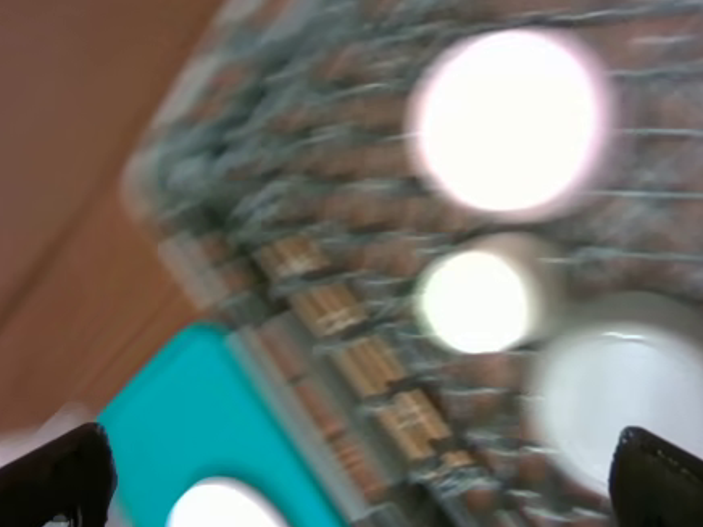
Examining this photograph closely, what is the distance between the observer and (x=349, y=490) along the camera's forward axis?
0.366 metres

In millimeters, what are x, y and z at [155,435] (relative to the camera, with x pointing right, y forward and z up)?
(-229, 614, -202)

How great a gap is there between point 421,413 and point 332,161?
0.721 feet

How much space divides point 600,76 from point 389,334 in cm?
24.4

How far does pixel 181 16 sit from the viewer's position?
19.02 inches

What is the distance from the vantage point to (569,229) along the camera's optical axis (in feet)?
1.145

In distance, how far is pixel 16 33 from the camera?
405 mm

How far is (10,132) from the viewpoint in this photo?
479mm

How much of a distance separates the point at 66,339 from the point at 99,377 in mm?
74

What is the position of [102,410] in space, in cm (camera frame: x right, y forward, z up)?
(-31.3, 66.0, -18.5)

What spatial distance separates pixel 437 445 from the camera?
1.372 feet

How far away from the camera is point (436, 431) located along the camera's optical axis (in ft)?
1.371

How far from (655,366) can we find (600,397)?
0.103 ft

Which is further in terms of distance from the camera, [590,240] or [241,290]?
[241,290]

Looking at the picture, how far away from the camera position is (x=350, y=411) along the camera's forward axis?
414 millimetres

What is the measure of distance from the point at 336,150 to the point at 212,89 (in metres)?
0.109

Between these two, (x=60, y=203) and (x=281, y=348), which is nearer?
(x=281, y=348)

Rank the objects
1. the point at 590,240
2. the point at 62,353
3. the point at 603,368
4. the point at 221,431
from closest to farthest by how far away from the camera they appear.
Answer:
the point at 603,368 < the point at 590,240 < the point at 221,431 < the point at 62,353

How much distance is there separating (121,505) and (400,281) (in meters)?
0.503

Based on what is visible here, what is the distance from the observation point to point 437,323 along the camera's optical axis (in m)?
0.296

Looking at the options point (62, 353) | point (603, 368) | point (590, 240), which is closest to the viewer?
point (603, 368)

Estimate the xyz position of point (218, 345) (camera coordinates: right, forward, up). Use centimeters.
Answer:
(-13.7, 54.4, -8.5)

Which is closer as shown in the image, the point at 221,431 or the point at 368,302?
the point at 368,302
